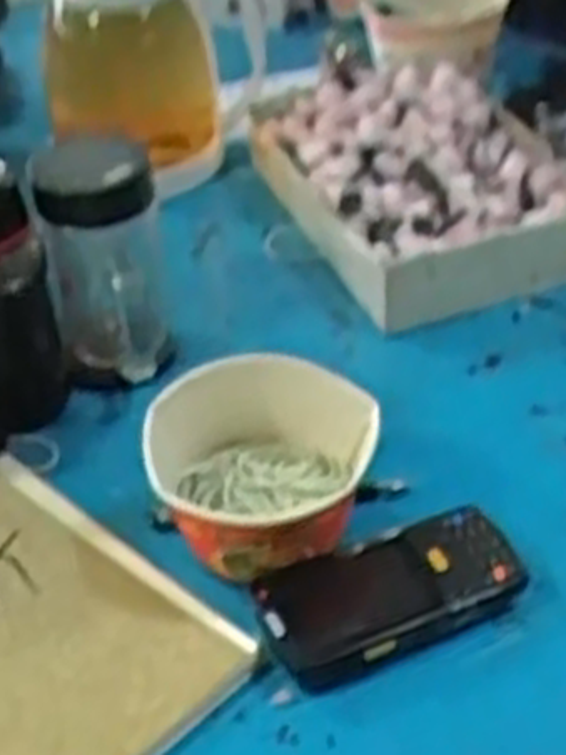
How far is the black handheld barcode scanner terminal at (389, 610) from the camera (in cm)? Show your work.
Edges: (268, 646), (518, 555)
Real span: about 14.3 cm
Span in pixels = sqrt((518 - 268)^2 + (646 - 555)^2) = 266 px
Focal length: about 1320 px
Depth = focal length * real span / span in pixels = 1320 * 14.3 / 266 = 71.0 cm
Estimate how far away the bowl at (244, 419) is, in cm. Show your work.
Edges: (141, 450), (376, 450)
Real span: about 13.0 cm
Span in pixels = 376 - 141 = 235 px
Depth = focal length * real span / span in pixels = 1320 * 13.0 / 235 = 73.0 cm
